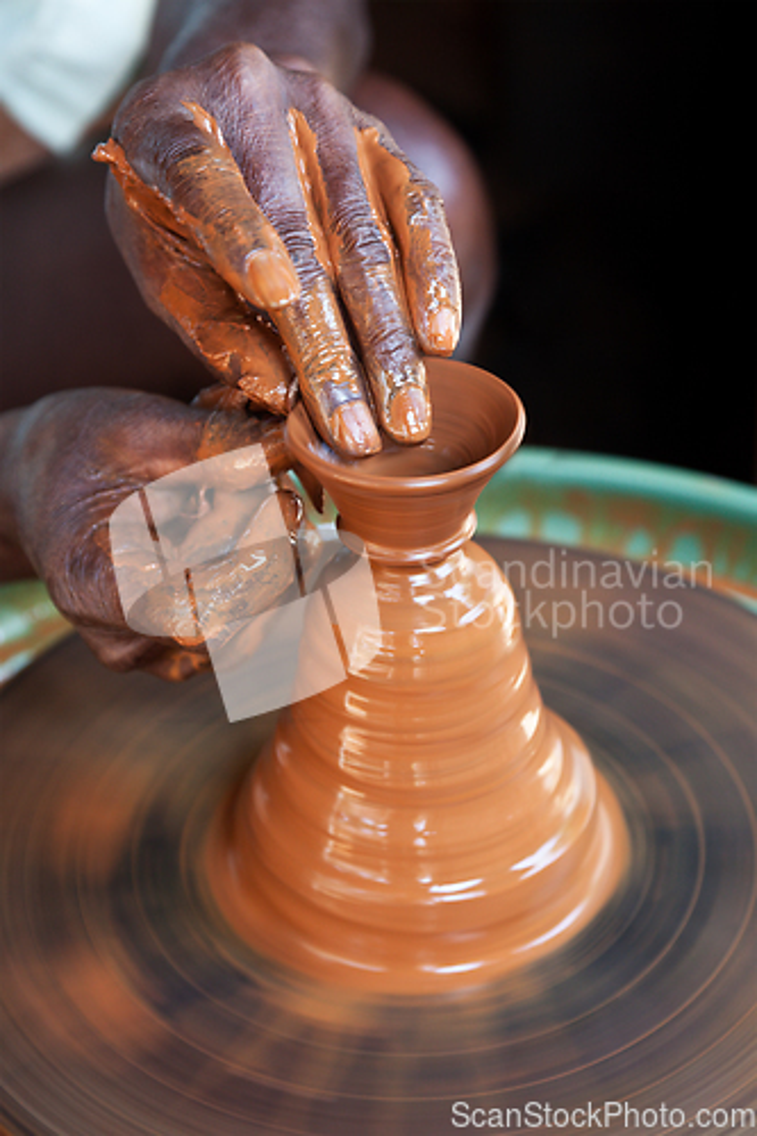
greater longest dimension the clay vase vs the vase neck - the clay vase
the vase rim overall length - 8.4 centimeters
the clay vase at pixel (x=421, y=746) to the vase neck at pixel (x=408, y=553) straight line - 7.7 centimeters
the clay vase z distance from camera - 63.7 centimeters
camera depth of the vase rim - 57.8 centimeters
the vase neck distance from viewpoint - 62.6 centimeters
